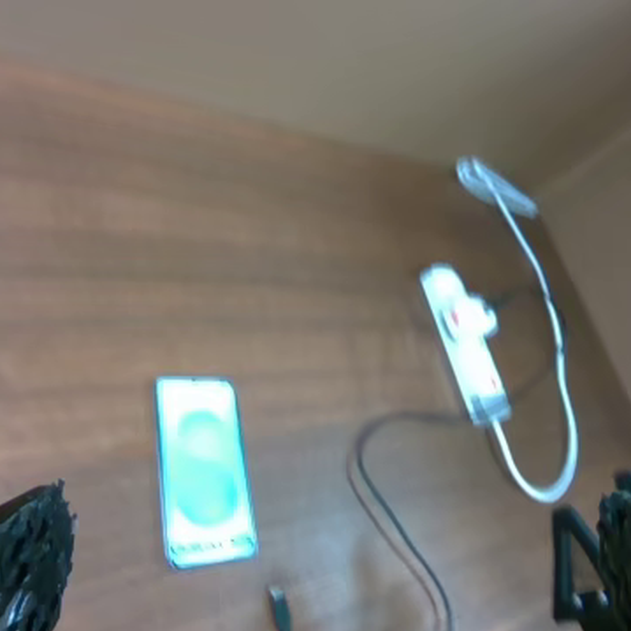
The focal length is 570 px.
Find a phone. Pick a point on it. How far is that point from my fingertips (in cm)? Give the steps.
Where the fingertips would meet: at (341, 519), depth ~ 9.5 cm
Phone: at (203, 475), depth ~ 45.1 cm
Ahead = object depth - fingertip depth = 45.1 - 9.5 = 35.6 cm
Right of the fingertips ~ -11.4 cm
Down from the fingertips ~ 9.1 cm
Straight-line distance = sqrt(ahead**2 + right**2 + down**2) = sqrt(35.6**2 + (-11.4)**2 + 9.1**2) = 38.5 cm
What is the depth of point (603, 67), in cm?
81.3
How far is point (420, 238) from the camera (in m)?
0.802
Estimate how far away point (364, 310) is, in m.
0.661
